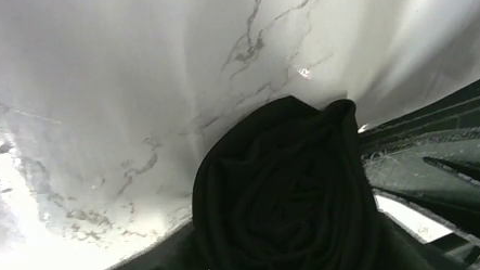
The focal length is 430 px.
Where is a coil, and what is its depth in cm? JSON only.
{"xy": [287, 223], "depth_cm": 12.8}
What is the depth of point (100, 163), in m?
0.122
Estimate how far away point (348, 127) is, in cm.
14.4
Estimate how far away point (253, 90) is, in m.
0.128
